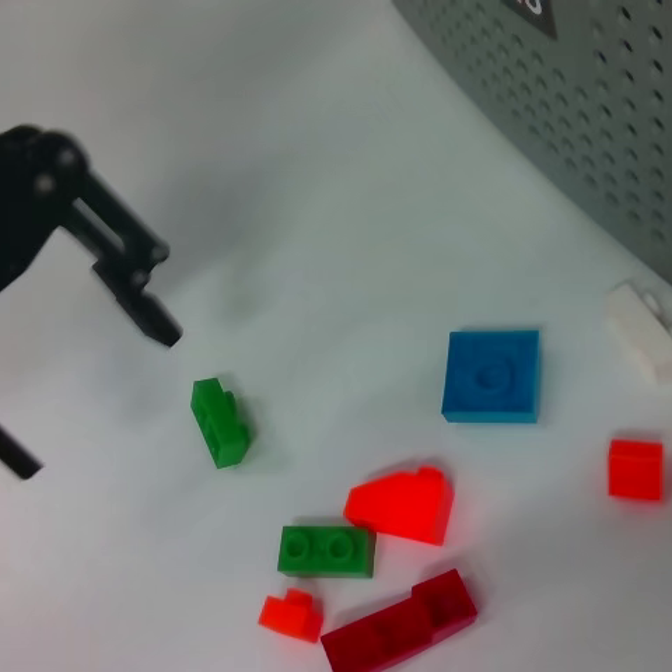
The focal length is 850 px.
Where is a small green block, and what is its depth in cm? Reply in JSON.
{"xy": [314, 552], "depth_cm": 28.7}
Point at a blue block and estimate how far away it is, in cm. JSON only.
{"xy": [494, 367], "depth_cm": 29.6}
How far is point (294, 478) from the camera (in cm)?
31.4
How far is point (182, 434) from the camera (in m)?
0.338
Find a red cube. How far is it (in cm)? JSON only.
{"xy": [634, 461], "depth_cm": 26.5}
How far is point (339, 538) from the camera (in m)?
0.286
